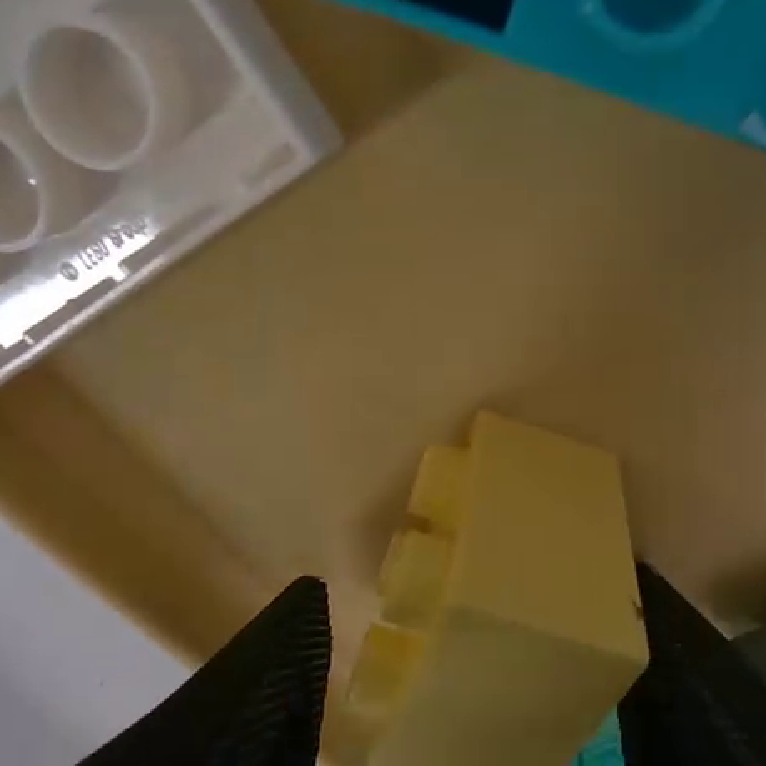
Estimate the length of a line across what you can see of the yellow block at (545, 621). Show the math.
Actual size ≈ 2.9 cm
Endpoints: (383, 576), (647, 650)
Size in the image = √((647 − 383)² + (650 − 576)²) = 274 px
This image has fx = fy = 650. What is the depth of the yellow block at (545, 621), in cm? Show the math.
Distance from the camera = focal length × actual size / size in the image = 650 × 2.9 / 274 = 6.9 cm
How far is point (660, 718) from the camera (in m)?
0.07
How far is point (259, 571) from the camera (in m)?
0.11
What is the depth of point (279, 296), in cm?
8.3
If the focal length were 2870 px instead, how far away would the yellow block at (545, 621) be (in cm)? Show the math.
Distance from the camera = focal length × actual size / size in the image = 2870 × 2.9 / 274 = 30.4 cm
